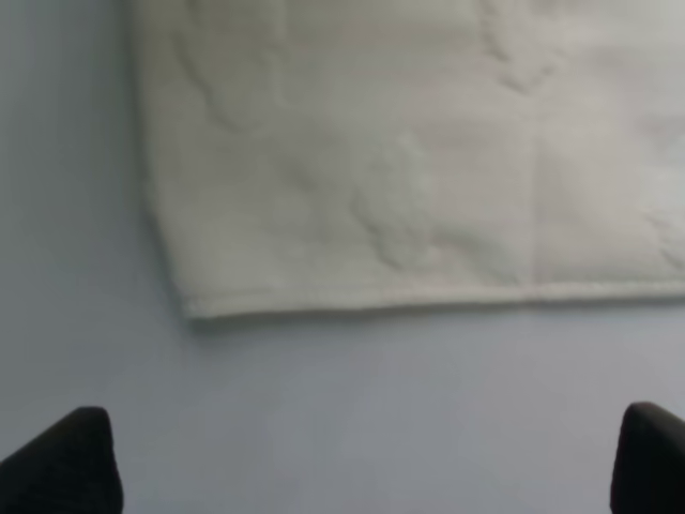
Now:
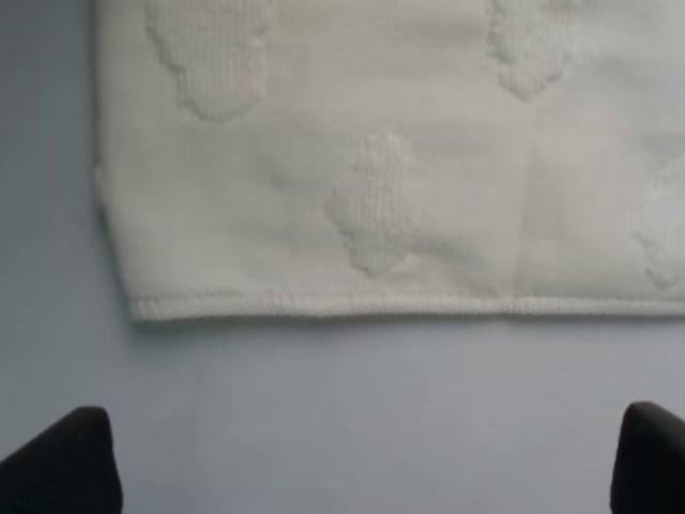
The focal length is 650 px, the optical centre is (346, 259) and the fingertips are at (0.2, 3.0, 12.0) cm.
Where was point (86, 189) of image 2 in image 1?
[136, 200]
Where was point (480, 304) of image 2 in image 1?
[502, 292]
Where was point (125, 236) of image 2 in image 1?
[173, 240]
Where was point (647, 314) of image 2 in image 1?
[667, 295]
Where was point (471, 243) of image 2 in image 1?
[487, 233]
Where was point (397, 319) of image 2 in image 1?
[426, 309]
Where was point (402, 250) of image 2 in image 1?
[425, 243]
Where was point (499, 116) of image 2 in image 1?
[500, 110]
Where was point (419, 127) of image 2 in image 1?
[427, 127]
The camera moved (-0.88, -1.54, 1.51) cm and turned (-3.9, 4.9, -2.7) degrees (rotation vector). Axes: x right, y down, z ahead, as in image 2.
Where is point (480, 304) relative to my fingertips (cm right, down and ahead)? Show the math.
In image 1: (502, 292)
Lens distortion: small
Corrected for the turn = (502, 292) rotated by (3.9, -4.9, 2.7) degrees = (443, 253)
Parallax in y = 253 - 304 = -51 px
Pixels from centre = 253 - 259 = -6 px
Depth = (focal length × move down - pixels from centre × move ahead) / parallax = (650 × (-1.54) - (-6) × 1.51) / (-51) = (-1001 - (-9.06)) / (-51) = -991.94 / (-51) = 19.4 cm
Right of the camera = (x - centre x) × depth / focal length = (480 - 346) × 19.4 / 650 = 4.0 cm
Down from the camera = (y - centre y) × depth / focal length = (304 - 259) × 19.4 / 650 = 1.3 cm
From the fingertips = (right, down, depth) - fingertips = (4.0, 1.3, 19.4) - (0.2, 3.0, 12.0) = (3.8, -1.7, 7.4) cm
Would closing now pinch that exact spot? no
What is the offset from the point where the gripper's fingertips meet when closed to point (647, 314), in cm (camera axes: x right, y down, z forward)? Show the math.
In image 1: (667, 295)
Lens distortion: small
Corrected for the turn = (667, 295) rotated by (3.9, -4.9, 2.7) degrees = (599, 263)
Parallax in y = 263 - 314 = -51 px
Pixels from centre = 263 - 259 = 4 px
Depth = (focal length × move down - pixels from centre × move ahead) / parallax = (650 × (-1.54) - 4 × 1.51) / (-51) = (-1001 - 6.04) / (-51) = -1007.04 / (-51) = 19.7 cm
Right of the camera ≈ 9.0 cm
Down from the camera ≈ 1.7 cm
From the fingertips = (right, down, depth) - fingertips = (9.0, 1.7, 19.7) - (0.2, 3.0, 12.0) = (8.8, -1.3, 7.7) cm
Would closing now pinch that exact spot? no
